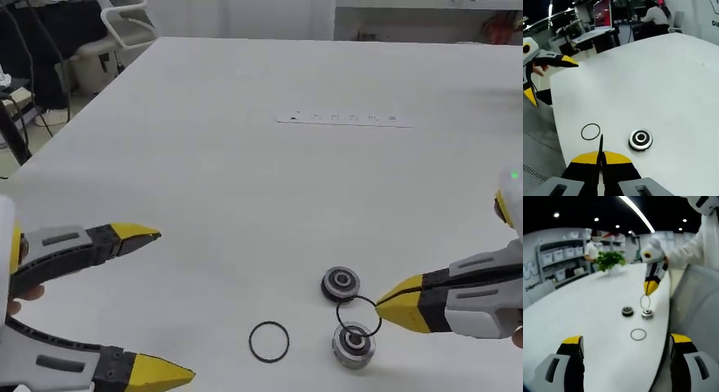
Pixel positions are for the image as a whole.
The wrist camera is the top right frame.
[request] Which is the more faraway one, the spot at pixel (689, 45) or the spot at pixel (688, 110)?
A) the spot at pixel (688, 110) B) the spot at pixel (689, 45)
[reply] B)
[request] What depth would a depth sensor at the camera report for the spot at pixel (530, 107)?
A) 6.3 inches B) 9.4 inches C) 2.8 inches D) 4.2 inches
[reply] B)
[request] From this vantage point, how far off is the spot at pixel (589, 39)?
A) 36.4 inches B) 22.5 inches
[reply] B)
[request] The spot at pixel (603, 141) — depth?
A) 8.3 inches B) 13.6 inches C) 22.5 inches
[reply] A)
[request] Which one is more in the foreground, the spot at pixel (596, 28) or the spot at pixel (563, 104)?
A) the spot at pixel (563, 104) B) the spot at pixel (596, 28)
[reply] A)
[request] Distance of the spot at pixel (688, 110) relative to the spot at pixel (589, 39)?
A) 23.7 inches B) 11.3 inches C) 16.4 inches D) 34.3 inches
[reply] A)
